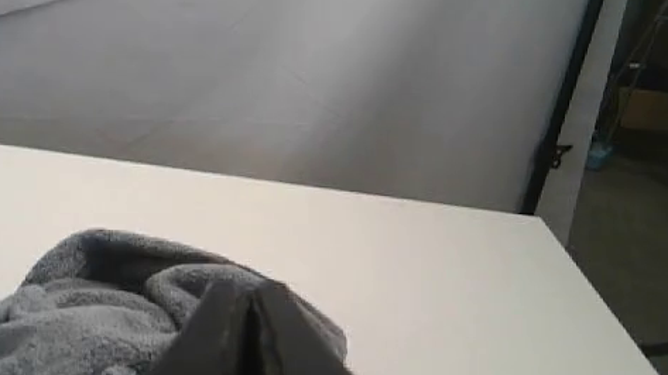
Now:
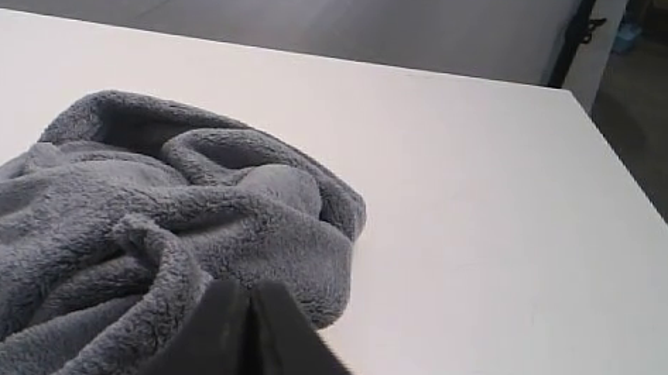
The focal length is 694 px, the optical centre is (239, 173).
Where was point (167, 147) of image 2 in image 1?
[150, 283]
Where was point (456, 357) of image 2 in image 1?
out of view
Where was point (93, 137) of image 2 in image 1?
[78, 274]
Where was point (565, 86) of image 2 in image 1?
[538, 212]
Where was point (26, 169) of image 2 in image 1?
[12, 314]
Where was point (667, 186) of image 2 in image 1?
[652, 304]
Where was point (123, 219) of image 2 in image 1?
[106, 371]
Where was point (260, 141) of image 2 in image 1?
[243, 277]
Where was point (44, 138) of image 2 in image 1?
[30, 277]
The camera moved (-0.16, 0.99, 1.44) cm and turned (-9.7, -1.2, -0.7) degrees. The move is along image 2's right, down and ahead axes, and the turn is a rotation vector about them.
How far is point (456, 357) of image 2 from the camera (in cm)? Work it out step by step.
In image 1: out of view, so can't triangulate
Depth by eye ≈ 36.4 cm
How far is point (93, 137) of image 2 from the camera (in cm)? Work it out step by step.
In image 1: (78, 274)
Lens distortion: small
Corrected for the turn = (78, 274) rotated by (9.7, 1.2, 0.7) degrees = (94, 154)
Disparity in y = 154 - 137 = 17 px
Pixels from centre = 154 - 173 = -19 px
Depth = (focal length × move down - pixels from centre × move ahead) / disparity = (694 × 0.99 - (-19) × 1.44) / 17 = (687.06 - (-27.36)) / 17 = 714.42 / 17 = 42.0 cm
